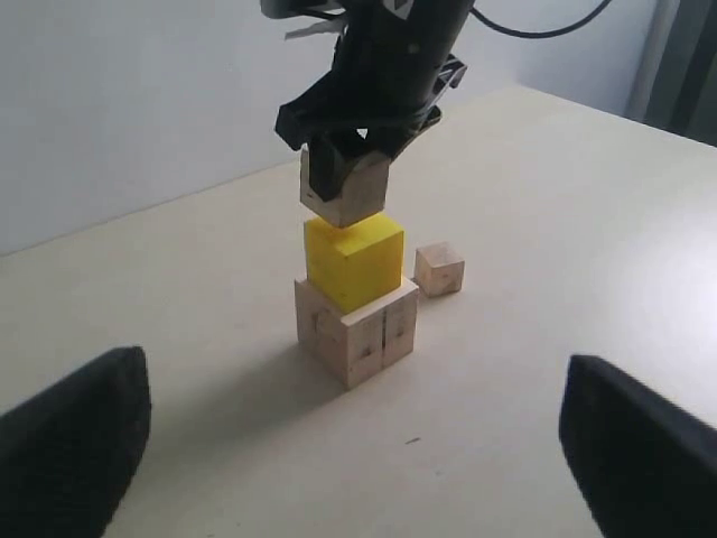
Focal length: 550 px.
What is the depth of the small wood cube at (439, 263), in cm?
58.2
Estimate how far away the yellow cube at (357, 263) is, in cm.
46.8
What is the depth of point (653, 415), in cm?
9.1
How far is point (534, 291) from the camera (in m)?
0.592
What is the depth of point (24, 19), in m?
0.558
